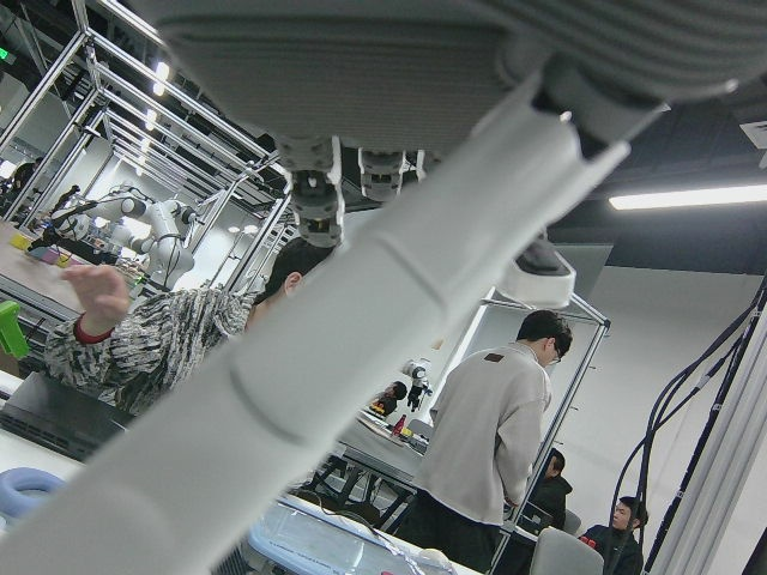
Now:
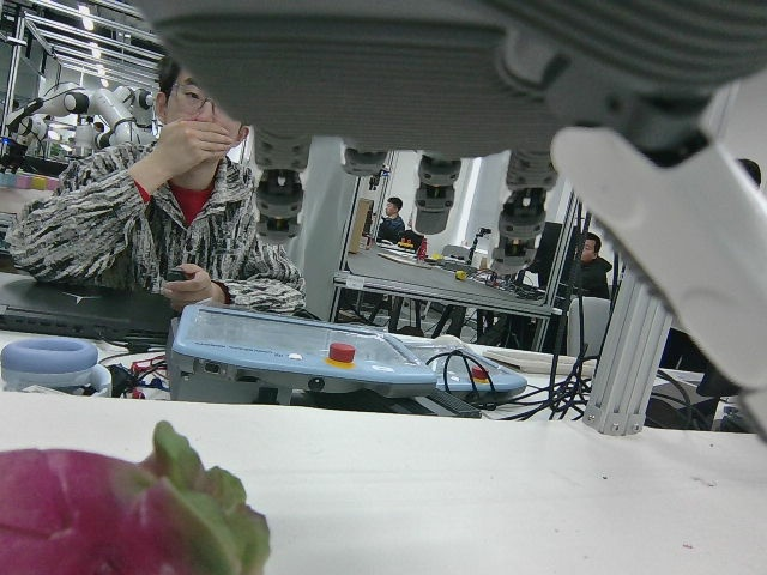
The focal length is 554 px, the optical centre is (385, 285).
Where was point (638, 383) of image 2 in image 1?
out of view
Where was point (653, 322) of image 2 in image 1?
out of view
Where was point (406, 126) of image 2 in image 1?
on the gripper
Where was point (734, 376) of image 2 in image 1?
out of view
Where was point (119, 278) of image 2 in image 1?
hidden
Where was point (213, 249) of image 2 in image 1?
hidden
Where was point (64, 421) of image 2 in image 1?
out of view
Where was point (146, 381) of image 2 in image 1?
hidden
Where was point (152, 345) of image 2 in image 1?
hidden
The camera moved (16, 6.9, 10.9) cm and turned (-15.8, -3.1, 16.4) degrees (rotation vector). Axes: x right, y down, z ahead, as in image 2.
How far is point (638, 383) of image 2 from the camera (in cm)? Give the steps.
Same point in image 1: out of view, so can't triangulate
Estimated depth ≈ 60.8 cm
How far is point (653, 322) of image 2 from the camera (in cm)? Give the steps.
Same point in image 1: out of view, so can't triangulate
Estimated depth ≈ 60.1 cm
